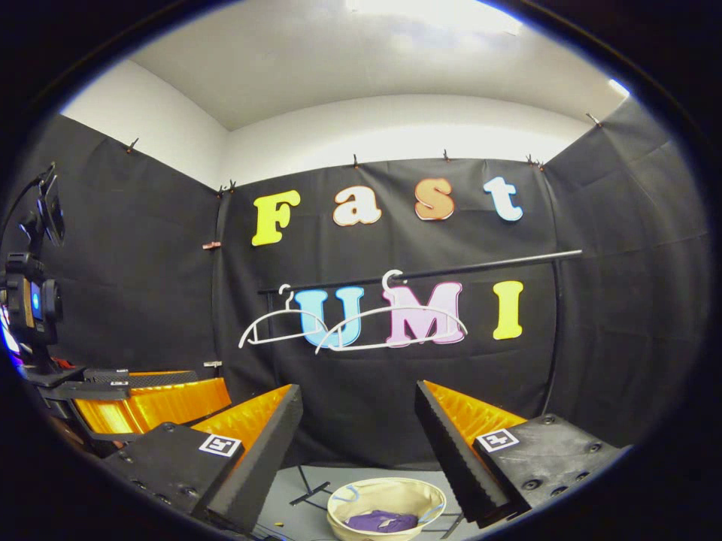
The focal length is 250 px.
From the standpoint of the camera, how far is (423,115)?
1.494 meters

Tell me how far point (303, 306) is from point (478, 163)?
4.046 ft

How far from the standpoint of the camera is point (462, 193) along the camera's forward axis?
105.1 cm

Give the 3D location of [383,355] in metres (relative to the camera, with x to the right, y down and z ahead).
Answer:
(0.098, 0.401, 0.948)

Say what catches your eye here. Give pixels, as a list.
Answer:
- cream laundry hamper [389, 483]
- black rail [472, 267]
- purple clothes [382, 520]

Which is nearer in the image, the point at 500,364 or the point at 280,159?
the point at 500,364

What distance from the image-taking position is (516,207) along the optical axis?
1.003m

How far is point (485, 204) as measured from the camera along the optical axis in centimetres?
102.7

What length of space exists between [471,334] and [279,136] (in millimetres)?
2050

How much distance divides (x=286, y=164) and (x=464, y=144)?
1.294m

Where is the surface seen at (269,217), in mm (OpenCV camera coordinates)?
(-457, -305, 1121)

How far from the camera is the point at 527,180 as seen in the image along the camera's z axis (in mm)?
1028

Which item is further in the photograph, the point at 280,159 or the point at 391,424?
the point at 280,159

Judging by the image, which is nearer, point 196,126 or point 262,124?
point 196,126

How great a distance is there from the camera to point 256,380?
0.981 m

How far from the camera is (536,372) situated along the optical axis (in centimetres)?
81.3

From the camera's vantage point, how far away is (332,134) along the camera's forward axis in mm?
1543

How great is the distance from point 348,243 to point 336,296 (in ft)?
0.892
